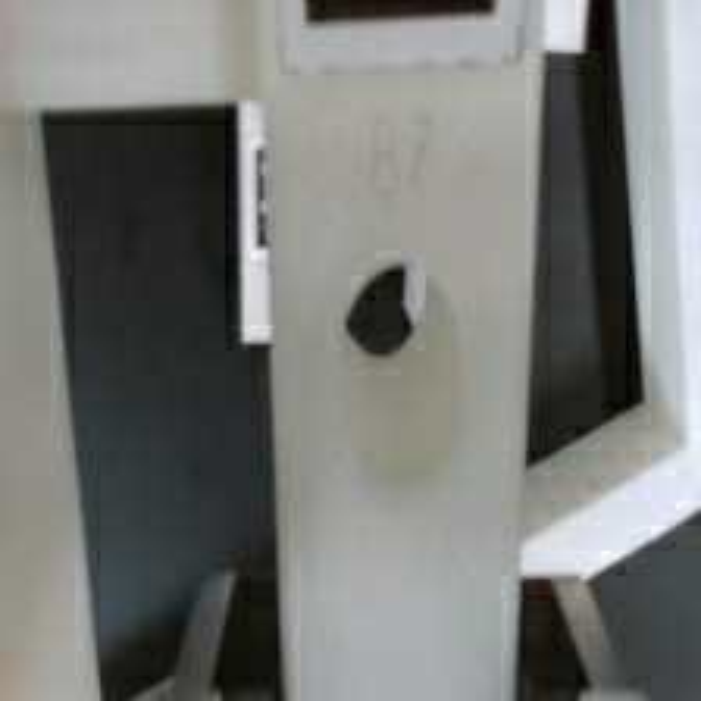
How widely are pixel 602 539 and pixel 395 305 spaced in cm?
10.6

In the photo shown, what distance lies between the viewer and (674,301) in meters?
0.202

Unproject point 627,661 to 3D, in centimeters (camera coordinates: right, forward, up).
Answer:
(14.5, 26.5, -9.5)

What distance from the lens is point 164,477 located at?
223 millimetres

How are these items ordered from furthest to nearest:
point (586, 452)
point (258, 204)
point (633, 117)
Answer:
point (586, 452) > point (633, 117) > point (258, 204)

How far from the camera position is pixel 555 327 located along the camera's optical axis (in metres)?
0.228

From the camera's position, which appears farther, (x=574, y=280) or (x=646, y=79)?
(x=574, y=280)

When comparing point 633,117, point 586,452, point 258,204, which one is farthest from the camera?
point 586,452

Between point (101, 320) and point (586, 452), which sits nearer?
point (101, 320)

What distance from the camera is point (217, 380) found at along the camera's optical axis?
0.218 metres

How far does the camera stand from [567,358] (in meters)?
0.231

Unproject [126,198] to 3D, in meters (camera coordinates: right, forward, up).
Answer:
(-0.093, 0.202, 0.033)

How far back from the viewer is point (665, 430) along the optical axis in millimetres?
221

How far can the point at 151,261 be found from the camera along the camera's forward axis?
20.7 cm

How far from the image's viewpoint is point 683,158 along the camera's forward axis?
18.8 centimetres

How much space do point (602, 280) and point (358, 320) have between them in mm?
112

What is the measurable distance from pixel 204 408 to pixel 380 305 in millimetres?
82

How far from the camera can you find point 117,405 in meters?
0.215

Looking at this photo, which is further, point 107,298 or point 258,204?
point 107,298

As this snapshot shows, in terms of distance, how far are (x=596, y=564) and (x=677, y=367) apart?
0.058 meters

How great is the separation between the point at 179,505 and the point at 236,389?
0.041 metres

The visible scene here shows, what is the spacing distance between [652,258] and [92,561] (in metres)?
0.258

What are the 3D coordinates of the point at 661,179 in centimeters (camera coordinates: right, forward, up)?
(12.1, 19.6, 3.7)
